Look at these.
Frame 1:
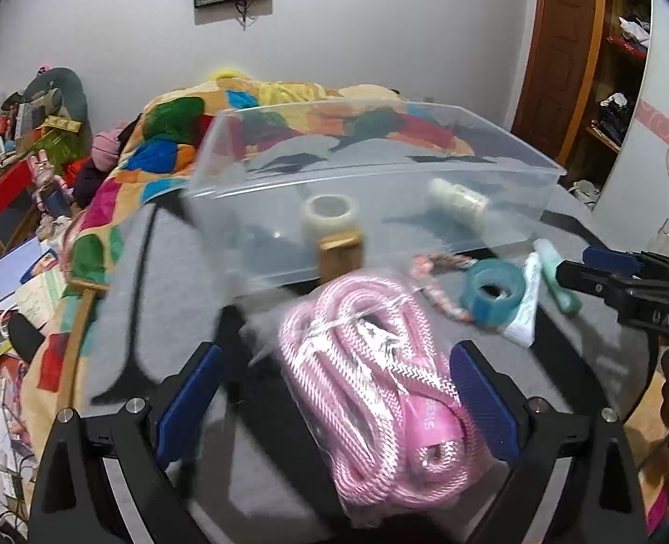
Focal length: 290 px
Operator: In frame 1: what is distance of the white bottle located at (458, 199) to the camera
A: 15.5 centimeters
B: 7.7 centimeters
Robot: A
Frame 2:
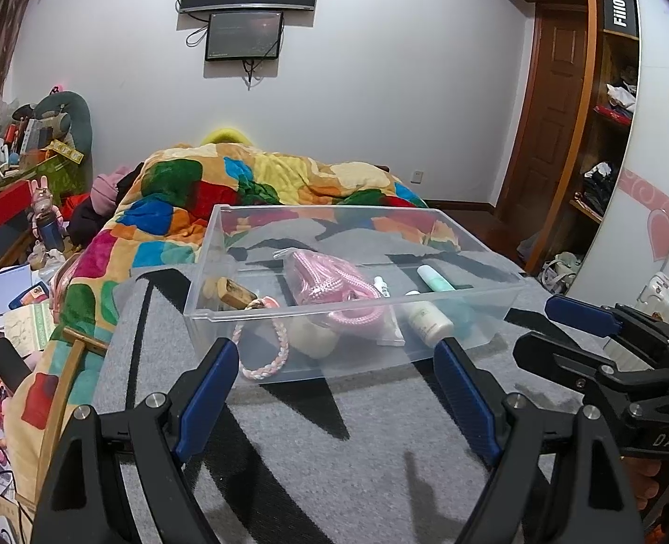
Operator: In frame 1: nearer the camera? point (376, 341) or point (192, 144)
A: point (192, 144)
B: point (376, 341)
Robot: B
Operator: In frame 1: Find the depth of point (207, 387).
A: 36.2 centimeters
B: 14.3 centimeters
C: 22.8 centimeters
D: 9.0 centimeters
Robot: D
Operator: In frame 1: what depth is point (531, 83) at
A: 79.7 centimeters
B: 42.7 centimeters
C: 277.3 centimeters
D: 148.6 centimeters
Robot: D
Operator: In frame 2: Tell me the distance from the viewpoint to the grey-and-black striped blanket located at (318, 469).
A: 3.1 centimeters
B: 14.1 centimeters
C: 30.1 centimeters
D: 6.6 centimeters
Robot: B
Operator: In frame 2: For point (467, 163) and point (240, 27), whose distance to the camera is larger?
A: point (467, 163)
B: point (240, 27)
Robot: A
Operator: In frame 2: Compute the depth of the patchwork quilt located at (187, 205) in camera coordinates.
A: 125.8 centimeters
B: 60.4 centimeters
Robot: B
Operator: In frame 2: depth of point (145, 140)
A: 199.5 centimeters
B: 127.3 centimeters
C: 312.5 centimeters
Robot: B
